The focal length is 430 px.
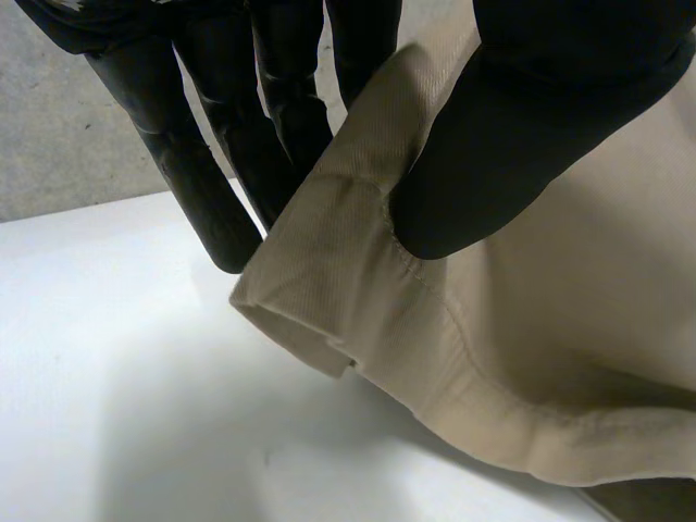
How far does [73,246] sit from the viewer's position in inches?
16.61

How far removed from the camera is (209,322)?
28.1cm

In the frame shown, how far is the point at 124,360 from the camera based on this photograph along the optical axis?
9.87 inches

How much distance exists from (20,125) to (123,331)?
400 mm

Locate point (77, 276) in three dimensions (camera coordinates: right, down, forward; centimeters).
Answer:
(-22.7, 1.0, 35.4)

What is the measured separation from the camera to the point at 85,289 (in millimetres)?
330

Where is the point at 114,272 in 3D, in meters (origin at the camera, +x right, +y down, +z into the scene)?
(-0.196, 0.007, 0.355)

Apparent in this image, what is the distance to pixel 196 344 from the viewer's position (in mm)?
262

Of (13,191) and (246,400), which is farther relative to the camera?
(13,191)

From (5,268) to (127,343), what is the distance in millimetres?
217

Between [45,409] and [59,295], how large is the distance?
0.450 ft

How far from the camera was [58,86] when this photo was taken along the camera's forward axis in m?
0.512

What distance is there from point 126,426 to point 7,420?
0.059 m

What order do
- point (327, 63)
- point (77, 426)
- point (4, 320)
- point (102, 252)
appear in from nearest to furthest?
point (77, 426) → point (4, 320) → point (102, 252) → point (327, 63)

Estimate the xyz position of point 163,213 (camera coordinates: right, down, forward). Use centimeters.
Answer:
(-21.6, -5.9, 49.5)

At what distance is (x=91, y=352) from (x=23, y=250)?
25.0 cm

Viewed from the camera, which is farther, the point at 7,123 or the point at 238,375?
the point at 7,123

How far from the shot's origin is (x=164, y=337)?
0.881 feet

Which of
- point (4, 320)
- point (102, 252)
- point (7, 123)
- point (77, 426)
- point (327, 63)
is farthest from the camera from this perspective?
point (327, 63)

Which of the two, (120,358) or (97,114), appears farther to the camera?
(97,114)

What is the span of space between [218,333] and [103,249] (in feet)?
0.695

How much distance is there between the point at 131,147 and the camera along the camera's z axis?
1.871ft

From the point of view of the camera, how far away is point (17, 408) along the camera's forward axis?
8.53 inches
